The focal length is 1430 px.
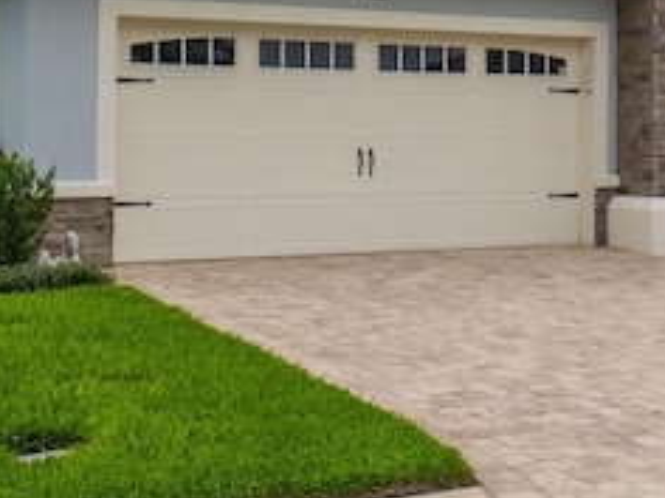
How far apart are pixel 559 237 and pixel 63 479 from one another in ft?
33.1

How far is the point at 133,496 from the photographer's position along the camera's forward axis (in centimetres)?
623

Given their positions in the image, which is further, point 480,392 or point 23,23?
point 23,23

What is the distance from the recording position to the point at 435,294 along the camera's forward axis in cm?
1224

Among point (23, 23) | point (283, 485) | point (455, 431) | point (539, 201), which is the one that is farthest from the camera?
point (539, 201)

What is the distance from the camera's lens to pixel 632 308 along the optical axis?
1156cm

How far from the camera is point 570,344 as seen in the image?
10.1 m

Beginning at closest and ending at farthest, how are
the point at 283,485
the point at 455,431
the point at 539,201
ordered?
the point at 283,485, the point at 455,431, the point at 539,201

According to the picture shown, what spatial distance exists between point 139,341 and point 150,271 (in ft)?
13.2

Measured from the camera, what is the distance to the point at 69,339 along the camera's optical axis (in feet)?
31.4

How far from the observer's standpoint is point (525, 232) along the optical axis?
51.3 feet

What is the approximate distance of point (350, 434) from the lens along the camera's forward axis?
7172mm

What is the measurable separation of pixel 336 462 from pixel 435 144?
874cm

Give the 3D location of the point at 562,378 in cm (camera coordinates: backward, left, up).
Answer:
(-897, -144, -82)

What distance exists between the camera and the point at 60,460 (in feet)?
22.2

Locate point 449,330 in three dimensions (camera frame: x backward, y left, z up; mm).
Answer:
(-10570, -860, -599)

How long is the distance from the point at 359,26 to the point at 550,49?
2386 mm

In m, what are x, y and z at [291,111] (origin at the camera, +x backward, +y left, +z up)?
(-14.45, 0.41, 1.38)

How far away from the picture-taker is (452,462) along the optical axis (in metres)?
6.75

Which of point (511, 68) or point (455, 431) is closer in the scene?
point (455, 431)

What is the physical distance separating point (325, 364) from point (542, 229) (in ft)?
22.6

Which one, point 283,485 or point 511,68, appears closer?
point 283,485

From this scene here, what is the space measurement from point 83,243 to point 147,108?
142cm
